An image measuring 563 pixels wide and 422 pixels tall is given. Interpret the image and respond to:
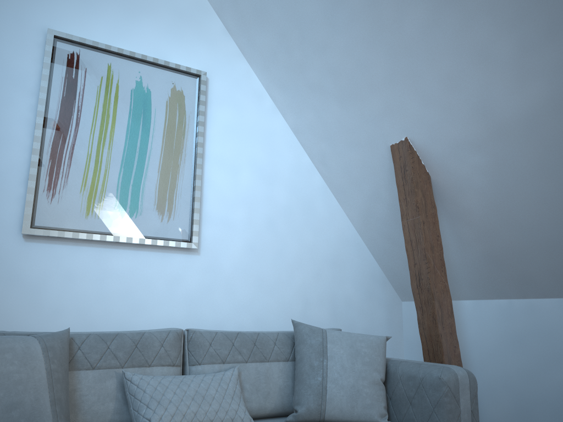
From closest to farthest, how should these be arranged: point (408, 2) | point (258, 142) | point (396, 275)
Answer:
point (408, 2), point (258, 142), point (396, 275)

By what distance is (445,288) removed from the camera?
281 cm

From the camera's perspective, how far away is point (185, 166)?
10.0ft

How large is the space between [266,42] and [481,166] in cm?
159

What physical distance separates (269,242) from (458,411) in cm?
159

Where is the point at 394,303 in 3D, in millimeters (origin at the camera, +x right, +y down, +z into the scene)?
(879, 716, 3793)

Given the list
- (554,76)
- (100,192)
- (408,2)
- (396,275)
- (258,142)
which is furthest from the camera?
(396,275)

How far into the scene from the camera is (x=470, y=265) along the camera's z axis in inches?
122

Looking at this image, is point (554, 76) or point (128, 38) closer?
point (554, 76)

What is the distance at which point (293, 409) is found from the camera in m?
2.34

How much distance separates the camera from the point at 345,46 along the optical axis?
2.81 m

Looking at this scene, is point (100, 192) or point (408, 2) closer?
point (408, 2)

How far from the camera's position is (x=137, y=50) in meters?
3.07

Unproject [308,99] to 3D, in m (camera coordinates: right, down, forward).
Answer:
(0.18, -0.75, 3.26)

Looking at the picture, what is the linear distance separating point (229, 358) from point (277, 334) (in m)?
0.32

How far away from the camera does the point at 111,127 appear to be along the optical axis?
2.86m

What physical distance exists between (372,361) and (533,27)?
1671 mm

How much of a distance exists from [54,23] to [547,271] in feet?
10.4

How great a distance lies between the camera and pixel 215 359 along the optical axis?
2.31 meters

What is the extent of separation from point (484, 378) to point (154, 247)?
7.37ft

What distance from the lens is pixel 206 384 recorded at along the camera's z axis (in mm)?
2078

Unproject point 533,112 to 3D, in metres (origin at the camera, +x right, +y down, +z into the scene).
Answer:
(1.18, -0.46, 2.28)

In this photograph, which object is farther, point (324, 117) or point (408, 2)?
point (324, 117)
